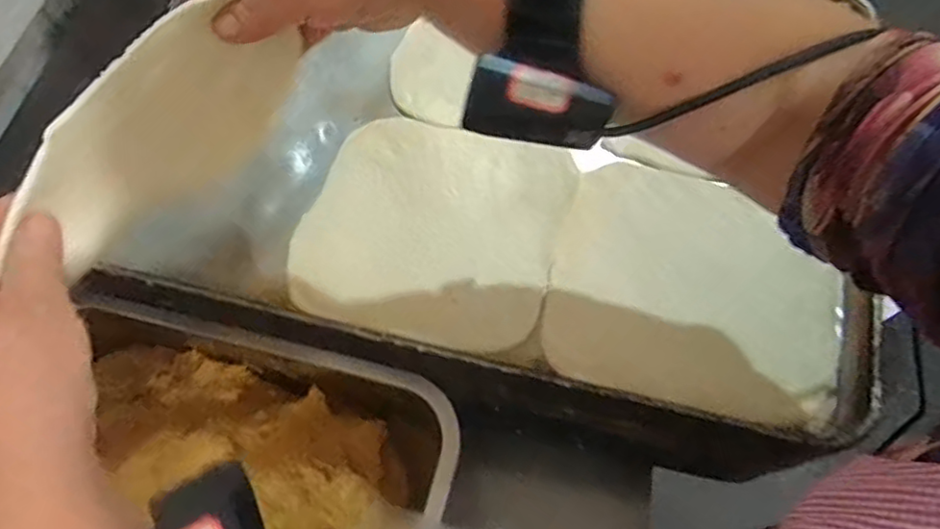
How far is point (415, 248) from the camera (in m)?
0.49
